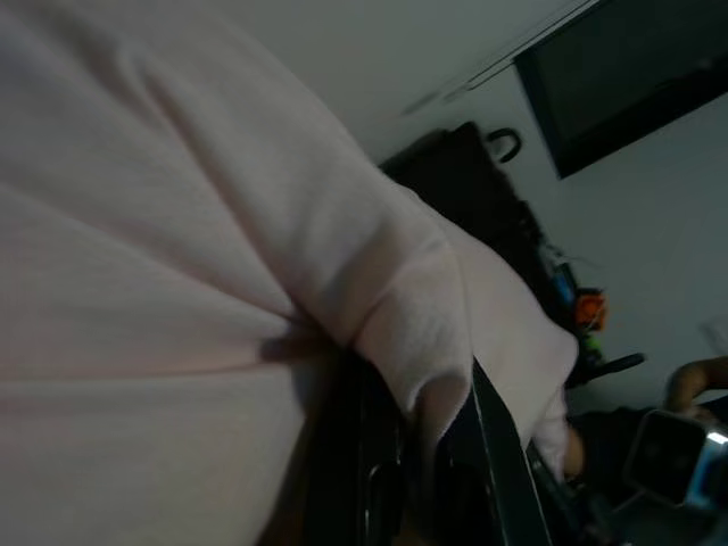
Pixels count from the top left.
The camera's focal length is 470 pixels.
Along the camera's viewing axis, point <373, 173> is 8.6 centimeters out.
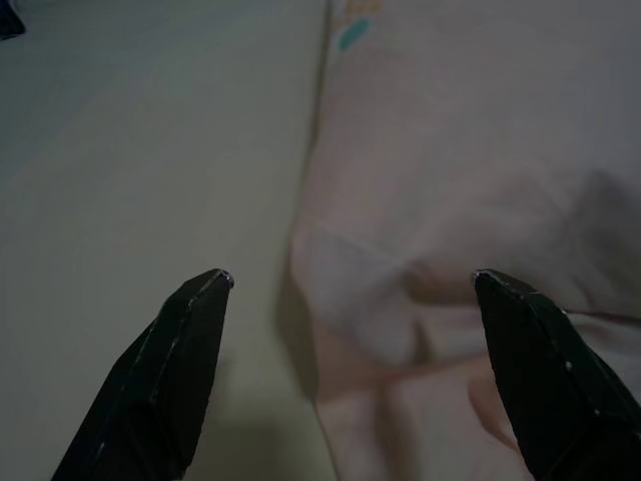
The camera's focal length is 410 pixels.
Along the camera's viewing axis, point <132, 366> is 7.1 centimeters out.
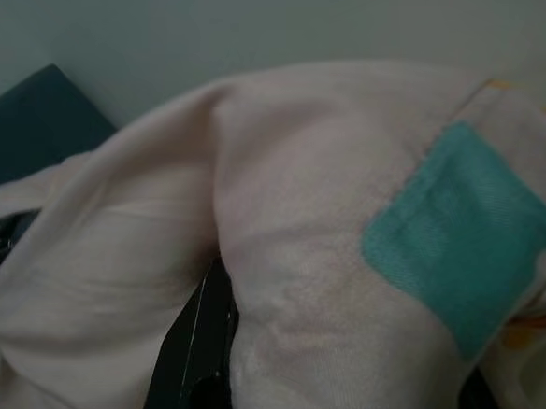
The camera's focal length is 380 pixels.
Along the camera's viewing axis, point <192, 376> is 6.4 centimeters out.
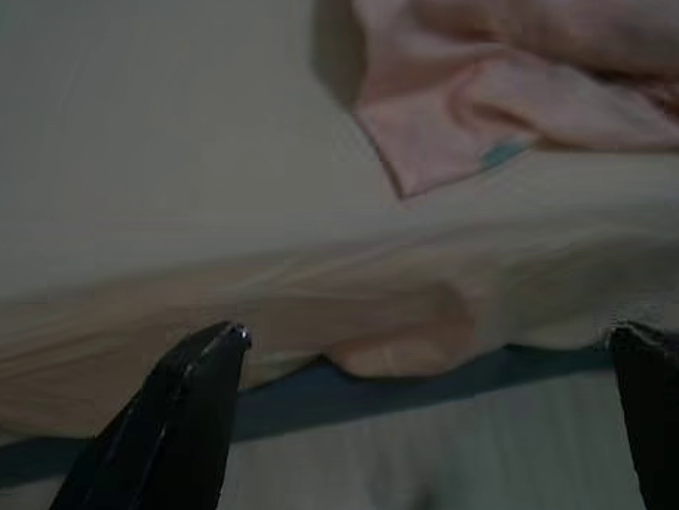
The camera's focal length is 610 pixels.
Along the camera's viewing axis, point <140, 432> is 7.7 centimeters out.
